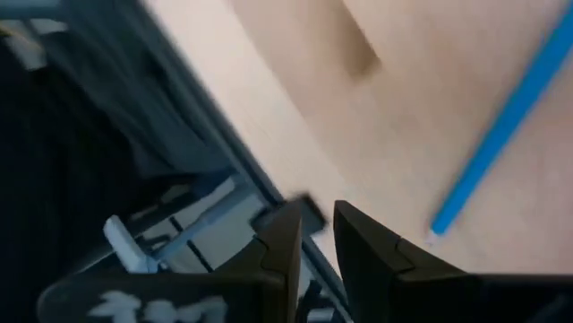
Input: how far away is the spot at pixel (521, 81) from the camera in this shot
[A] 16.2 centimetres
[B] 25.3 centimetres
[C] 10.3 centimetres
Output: [C] 10.3 centimetres
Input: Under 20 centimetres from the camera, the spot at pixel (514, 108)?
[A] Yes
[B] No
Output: [A] Yes
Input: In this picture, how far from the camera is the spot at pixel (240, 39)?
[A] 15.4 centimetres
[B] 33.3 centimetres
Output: [A] 15.4 centimetres
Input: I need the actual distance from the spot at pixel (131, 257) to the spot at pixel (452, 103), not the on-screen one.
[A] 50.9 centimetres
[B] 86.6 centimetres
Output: [A] 50.9 centimetres
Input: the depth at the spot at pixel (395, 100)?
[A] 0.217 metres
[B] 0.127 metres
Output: [B] 0.127 metres
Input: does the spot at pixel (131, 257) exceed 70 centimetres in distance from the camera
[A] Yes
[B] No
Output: [B] No
